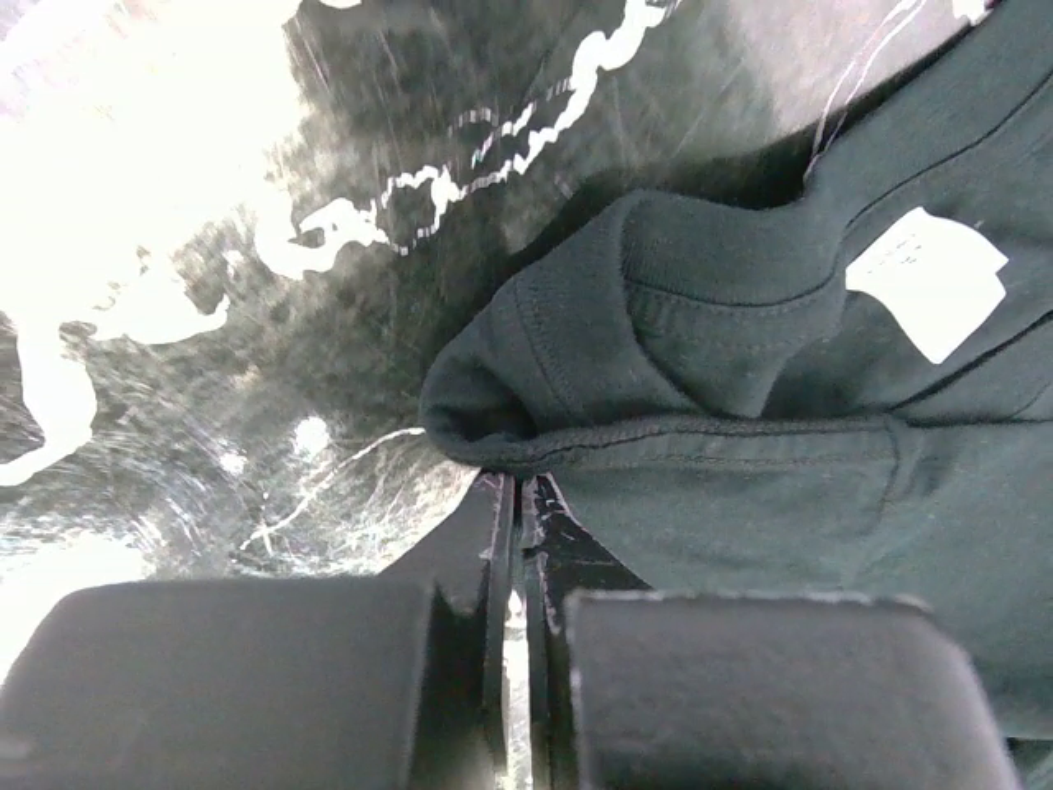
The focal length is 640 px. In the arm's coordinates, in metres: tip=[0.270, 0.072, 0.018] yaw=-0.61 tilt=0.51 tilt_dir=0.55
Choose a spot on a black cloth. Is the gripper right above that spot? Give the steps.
Black cloth: at (732, 415)
Going straight down, the gripper lands at: (515, 471)
Error right in the picture ≈ 0.051 m
Error up in the picture ≈ 0.015 m
Picture right, in the arm's axes = (cos(yaw), sin(yaw)) = (cos(-0.61), sin(-0.61)) = (0.820, -0.573)
Picture up, in the arm's axes = (-sin(yaw), cos(yaw)) = (0.573, 0.820)
Move = error right * picture right + error up * picture up = 0.051 * (0.820, -0.573) + 0.015 * (0.573, 0.820) = (0.050, -0.017) m
New position = tip + move = (0.270, 0.072) + (0.050, -0.017) = (0.320, 0.055) m
Distance to move = sqrt(0.050^2 + (-0.017)^2) = 0.053 m
Lined up (within 0.02 m)? 0.053 >= 0.02, so no
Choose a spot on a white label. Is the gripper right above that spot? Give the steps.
White label: at (930, 270)
Going straight down, the gripper lands at: (515, 471)
Error right in the picture ≈ 0.102 m
Error up in the picture ≈ 0.047 m
Picture right, in the arm's axes = (cos(yaw), sin(yaw)) = (cos(-0.61), sin(-0.61)) = (0.820, -0.573)
Picture up, in the arm's axes = (-sin(yaw), cos(yaw)) = (0.573, 0.820)
Move = error right * picture right + error up * picture up = 0.102 * (0.820, -0.573) + 0.047 * (0.573, 0.820) = (0.111, -0.020) m
New position = tip + move = (0.270, 0.072) + (0.111, -0.020) = (0.381, 0.052) m
Distance to move = sqrt(0.111^2 + (-0.020)^2) = 0.113 m
Lined up (within 0.02 m)? 0.113 >= 0.02, so no
